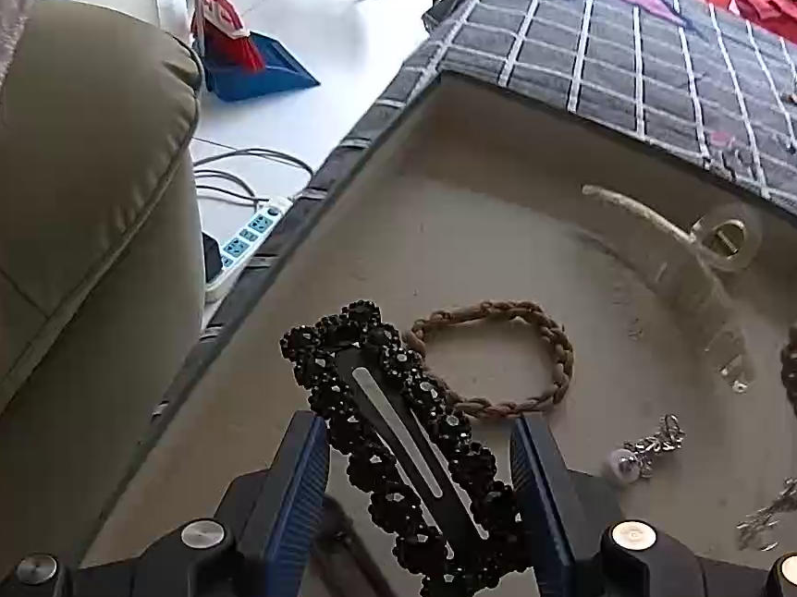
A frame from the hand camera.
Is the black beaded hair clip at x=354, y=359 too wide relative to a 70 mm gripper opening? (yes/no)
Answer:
no
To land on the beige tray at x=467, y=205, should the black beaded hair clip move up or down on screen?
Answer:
up
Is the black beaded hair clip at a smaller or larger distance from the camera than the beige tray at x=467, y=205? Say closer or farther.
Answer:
closer
